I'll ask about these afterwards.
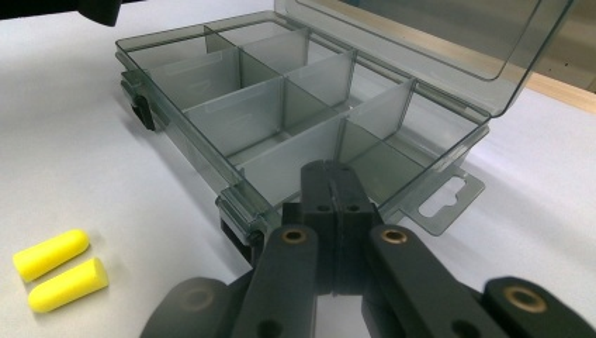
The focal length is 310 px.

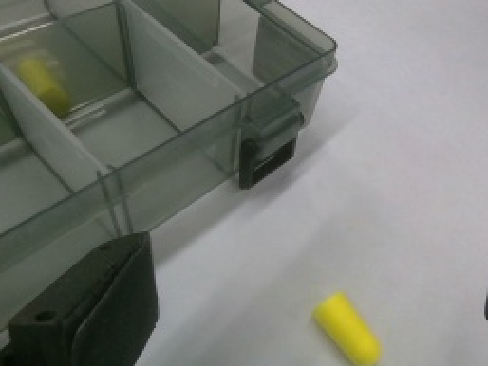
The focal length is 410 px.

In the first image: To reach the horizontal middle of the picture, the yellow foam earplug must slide right.
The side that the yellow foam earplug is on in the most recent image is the right.
